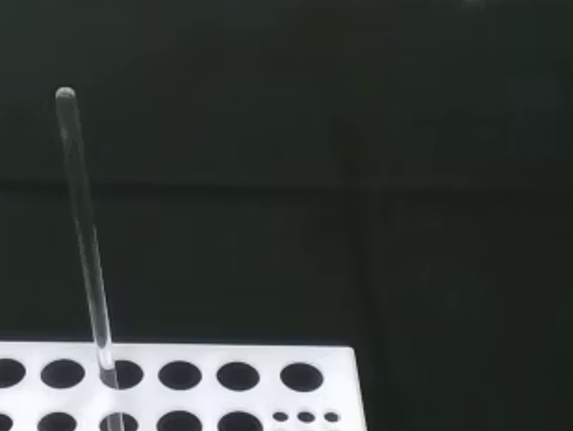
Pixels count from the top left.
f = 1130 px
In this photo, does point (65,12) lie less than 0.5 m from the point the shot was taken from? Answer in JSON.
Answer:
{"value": false}
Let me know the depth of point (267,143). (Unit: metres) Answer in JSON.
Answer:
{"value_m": 0.854}
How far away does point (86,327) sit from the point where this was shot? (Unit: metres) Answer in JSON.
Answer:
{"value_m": 0.688}
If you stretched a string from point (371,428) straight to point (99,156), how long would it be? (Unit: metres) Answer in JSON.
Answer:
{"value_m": 0.303}
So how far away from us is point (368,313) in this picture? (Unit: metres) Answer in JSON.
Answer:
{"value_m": 0.722}
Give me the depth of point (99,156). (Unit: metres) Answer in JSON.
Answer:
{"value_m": 0.822}
